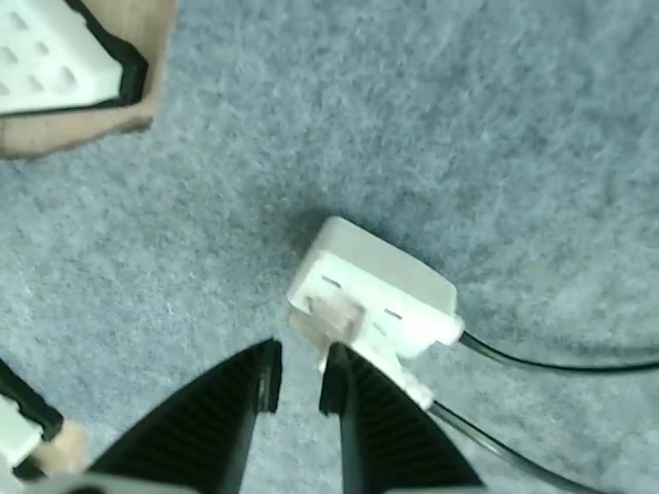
The distance from the camera to the point at (218, 393) comes out to 0.10 m.
Of the point at (368, 368) and the point at (206, 457), the one farther from the camera is the point at (368, 368).
A string stretched from the point at (368, 368) to the point at (439, 463) would measure 0.03 m.
Going straight from the point at (366, 396) to the point at (216, 404) covers 0.03 m.
Measured in 3D, the distance from the point at (399, 464) to the point at (218, 393) is 0.04 m.
Relative to the camera, the point at (439, 463) sits at a depth of 0.08 m.
From the viewpoint of this photo, the point at (216, 404) is 0.09 m away.
